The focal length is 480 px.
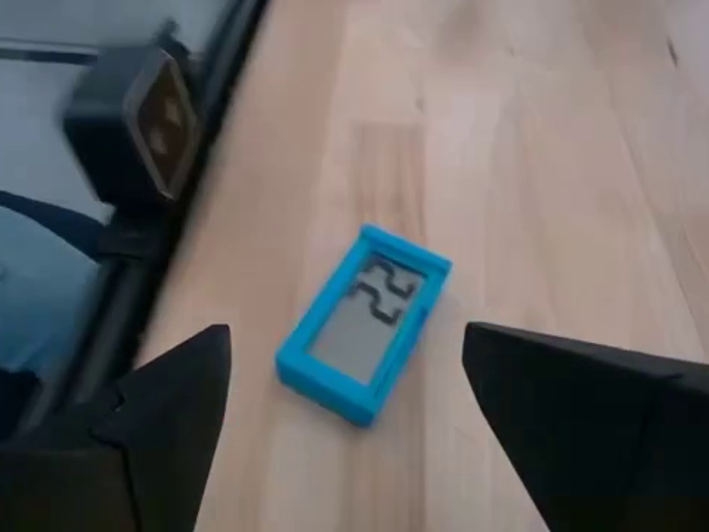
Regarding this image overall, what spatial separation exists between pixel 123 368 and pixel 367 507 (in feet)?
0.30

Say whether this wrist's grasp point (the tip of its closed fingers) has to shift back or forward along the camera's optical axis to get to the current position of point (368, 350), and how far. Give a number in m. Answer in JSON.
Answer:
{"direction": "forward", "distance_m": 0.051}

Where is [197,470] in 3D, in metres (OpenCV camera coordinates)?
(-0.028, 0.036, 0.082)

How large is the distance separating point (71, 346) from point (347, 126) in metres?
0.15

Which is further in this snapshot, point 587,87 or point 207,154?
point 587,87

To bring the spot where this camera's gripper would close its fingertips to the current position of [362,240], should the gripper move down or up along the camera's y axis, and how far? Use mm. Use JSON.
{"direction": "up", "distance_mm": 28}

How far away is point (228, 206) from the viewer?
0.665 feet

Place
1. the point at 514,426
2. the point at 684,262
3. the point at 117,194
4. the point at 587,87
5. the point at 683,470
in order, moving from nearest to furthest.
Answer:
the point at 683,470, the point at 514,426, the point at 117,194, the point at 684,262, the point at 587,87

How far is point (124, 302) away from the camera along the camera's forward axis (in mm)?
170

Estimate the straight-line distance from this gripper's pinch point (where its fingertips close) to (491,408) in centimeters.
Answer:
3.1

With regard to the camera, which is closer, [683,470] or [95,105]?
[683,470]

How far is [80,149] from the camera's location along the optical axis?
153 millimetres

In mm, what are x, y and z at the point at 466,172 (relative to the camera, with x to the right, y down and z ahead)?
(49, -42, 221)

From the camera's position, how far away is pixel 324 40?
0.916ft

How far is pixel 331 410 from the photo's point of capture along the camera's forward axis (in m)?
0.15

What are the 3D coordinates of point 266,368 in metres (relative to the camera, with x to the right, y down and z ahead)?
(-0.030, 0.035, 0.162)

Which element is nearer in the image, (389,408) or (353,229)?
(389,408)

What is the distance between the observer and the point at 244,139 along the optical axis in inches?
8.96

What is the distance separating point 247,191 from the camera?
0.21 meters

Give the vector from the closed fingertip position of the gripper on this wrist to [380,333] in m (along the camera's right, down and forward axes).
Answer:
(0.008, 0.004, 0.054)

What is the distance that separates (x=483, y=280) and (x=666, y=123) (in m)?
0.14

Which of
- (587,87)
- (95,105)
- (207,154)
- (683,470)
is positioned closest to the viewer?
(683,470)

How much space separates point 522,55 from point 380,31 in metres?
0.08

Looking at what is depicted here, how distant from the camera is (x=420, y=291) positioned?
171 millimetres

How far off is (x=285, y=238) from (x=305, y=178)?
0.115 ft

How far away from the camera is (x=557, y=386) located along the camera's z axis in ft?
0.25

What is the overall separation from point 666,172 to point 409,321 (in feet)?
0.49
